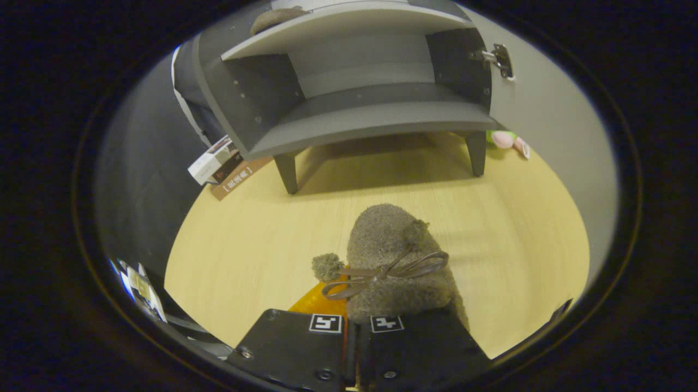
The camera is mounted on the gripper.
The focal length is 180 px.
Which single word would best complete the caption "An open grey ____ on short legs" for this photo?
Cabinet

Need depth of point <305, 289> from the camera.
184 mm

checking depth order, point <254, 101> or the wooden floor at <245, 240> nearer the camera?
point <254, 101>

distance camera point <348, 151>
380 mm

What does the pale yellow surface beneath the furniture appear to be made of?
It appears to be made of wood or a wood-effect material.

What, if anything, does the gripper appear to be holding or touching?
The gripper appears to be holding or touching a fuzzy brown, slipper-like item with a bow.

